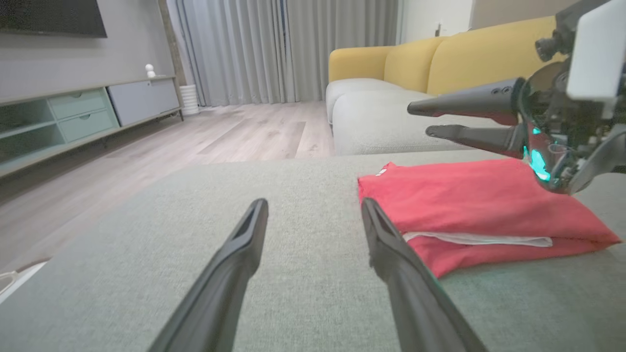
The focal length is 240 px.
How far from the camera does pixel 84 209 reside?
107.8cm

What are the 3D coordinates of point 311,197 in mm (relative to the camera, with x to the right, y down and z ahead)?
(-3, 15, 320)

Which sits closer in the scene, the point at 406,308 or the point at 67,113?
the point at 406,308

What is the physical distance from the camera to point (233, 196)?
13.48 inches

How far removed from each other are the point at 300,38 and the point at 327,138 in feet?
7.23

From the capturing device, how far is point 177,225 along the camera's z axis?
291 mm

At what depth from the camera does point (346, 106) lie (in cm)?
116.1

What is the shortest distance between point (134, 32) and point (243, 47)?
4.398 ft

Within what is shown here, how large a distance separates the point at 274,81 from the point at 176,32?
4.939 feet

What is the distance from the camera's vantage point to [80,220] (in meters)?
1.01

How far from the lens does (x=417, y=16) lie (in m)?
2.40

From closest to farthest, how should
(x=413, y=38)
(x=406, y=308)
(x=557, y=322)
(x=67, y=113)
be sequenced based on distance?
(x=406, y=308)
(x=557, y=322)
(x=67, y=113)
(x=413, y=38)

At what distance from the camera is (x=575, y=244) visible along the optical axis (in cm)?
20.8

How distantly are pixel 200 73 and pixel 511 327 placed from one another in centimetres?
421.4

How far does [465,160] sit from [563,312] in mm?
286

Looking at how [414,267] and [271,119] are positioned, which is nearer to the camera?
[414,267]

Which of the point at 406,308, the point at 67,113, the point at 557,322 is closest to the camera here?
the point at 406,308

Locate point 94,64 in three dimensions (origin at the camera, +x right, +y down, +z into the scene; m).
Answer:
(-1.905, -1.067, 1.967)

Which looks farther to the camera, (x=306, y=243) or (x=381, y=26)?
(x=381, y=26)

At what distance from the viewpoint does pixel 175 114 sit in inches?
116.32

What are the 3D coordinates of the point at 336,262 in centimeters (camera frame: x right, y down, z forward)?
(2.2, 7.1, 22.1)

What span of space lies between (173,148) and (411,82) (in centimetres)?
185.5

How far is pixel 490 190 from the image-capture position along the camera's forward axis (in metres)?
0.24
